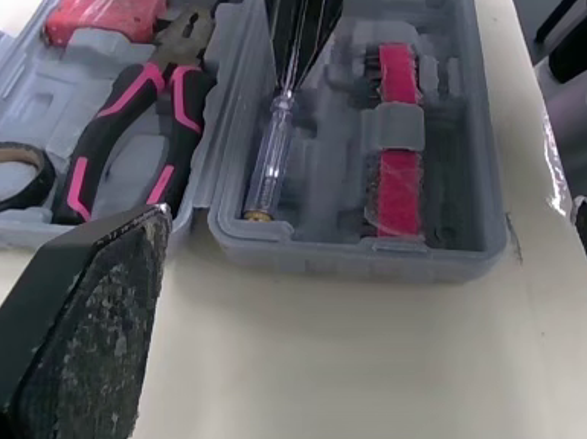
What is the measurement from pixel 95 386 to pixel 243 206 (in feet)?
0.590

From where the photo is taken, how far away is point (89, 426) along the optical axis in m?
0.071

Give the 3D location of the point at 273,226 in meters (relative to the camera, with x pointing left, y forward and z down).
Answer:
(0.008, 0.236, 0.002)

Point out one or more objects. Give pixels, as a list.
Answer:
- clear screwdriver [272, 150]

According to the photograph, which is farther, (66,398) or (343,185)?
(343,185)

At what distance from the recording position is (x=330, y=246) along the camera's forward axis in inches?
9.03

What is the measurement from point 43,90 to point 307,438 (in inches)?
8.30

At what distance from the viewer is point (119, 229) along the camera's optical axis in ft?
0.276

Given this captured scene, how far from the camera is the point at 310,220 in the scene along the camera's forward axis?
9.60 inches

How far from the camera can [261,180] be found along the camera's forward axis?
0.254 meters

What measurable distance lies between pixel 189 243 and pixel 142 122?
0.216 feet

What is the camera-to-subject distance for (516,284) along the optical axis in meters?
0.237

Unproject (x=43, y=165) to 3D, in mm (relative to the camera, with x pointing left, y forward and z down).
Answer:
(105, 254, -23)

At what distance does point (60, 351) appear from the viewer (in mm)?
65

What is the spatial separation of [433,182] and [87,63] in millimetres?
186

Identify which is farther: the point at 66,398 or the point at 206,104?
the point at 206,104

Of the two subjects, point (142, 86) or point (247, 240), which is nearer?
point (247, 240)

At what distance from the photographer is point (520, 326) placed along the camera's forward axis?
0.228 meters
